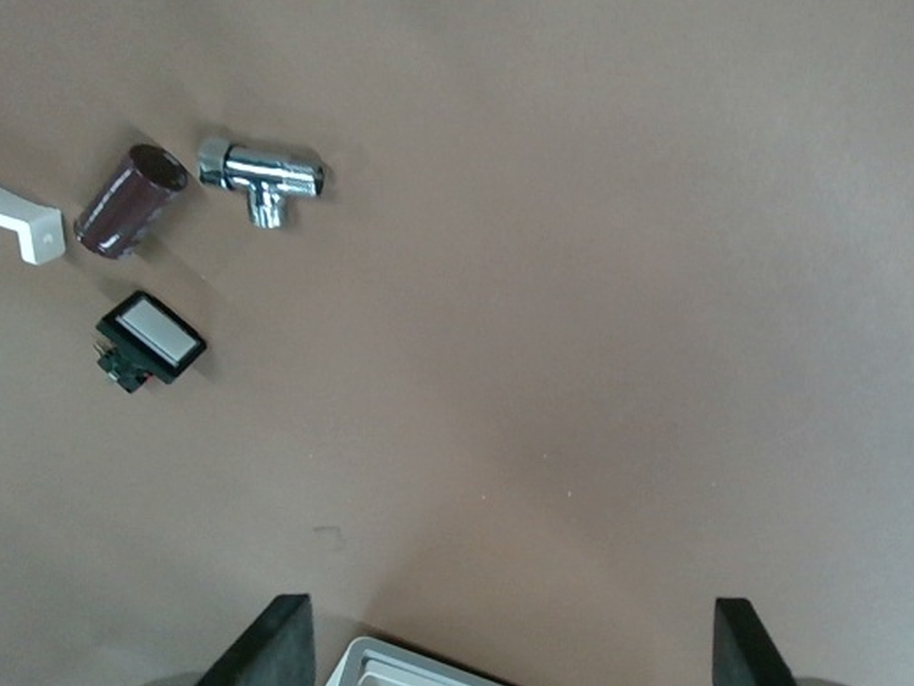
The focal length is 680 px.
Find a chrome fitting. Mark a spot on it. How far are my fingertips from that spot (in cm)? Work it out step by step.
Where the fingertips would meet: at (513, 634), depth ≈ 16.4 cm
Chrome fitting: at (262, 174), depth ≈ 33.9 cm
Ahead = object depth - fingertip depth = 33.9 - 16.4 = 17.5 cm
Right of the fingertips ≈ -13.7 cm
Down from the fingertips ≈ -16.4 cm
Distance = √(ahead² + right² + down²) = √(17.5² + (-13.7)² + (-16.4)²) = 27.6 cm
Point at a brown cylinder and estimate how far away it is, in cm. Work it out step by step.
Location: (130, 200)
Edge pixels: (88, 250), (169, 155)
Span in the image = √((169 - 88)² + (250 - 155)²) = 125 px
True span ≈ 6.8 cm
Distance from the camera = focal length · true span / span in the image = 680 · 6.8 / 125 = 37.0 cm
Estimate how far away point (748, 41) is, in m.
0.31
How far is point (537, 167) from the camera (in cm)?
34.7
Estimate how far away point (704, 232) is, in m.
0.36
